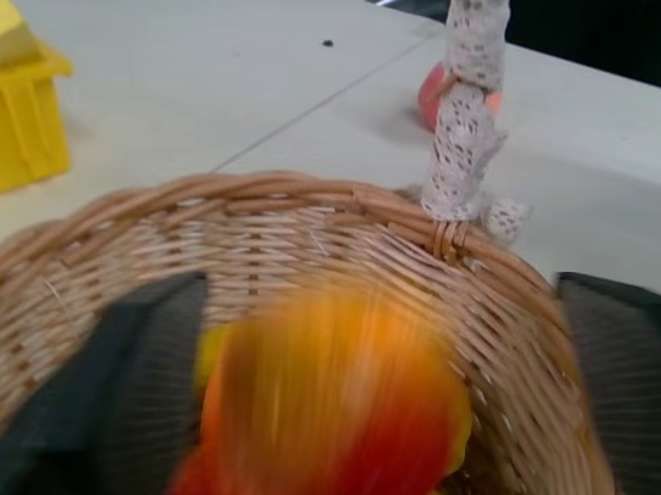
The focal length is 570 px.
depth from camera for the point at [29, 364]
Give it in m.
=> 0.205 m
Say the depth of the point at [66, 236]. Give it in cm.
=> 20.1 cm
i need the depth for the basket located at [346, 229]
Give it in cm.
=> 23.3 cm
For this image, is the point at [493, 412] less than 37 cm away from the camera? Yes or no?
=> yes
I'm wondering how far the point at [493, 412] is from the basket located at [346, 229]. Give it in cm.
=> 9.0 cm
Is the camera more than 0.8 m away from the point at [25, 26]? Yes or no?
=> no
